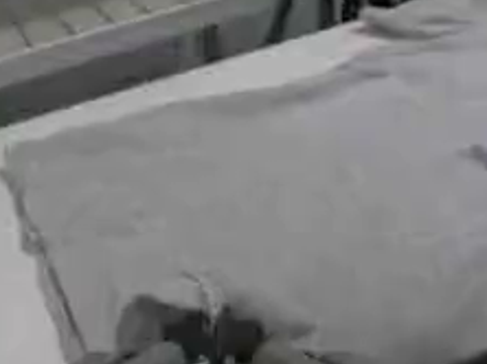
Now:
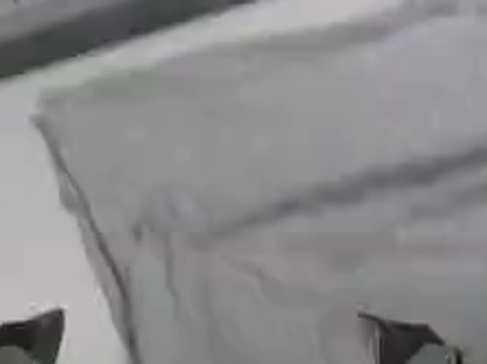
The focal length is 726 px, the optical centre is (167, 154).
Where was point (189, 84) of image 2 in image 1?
[143, 140]
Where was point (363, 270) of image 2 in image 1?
[282, 305]
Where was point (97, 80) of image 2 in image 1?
[59, 135]
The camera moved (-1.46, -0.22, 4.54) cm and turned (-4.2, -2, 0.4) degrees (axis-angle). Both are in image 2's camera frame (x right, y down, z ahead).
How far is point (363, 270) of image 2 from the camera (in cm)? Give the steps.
In image 1: (282, 305)
Lens distortion: small
Without the rotation = (282, 305) rotated by (4.2, 2, -0.4) degrees = (307, 250)
Shift in x = 307 - 363 = -56 px
Pixels from centre = 307 - 167 = 140 px
Depth = (focal length * move right - pixels from centre * move ahead) / shift = (726 * (-1.46) - 140 * 4.54) / (-56) = (-1059.96 - 635.6) / (-56) = -1695.56 / (-56) = 30.3 cm
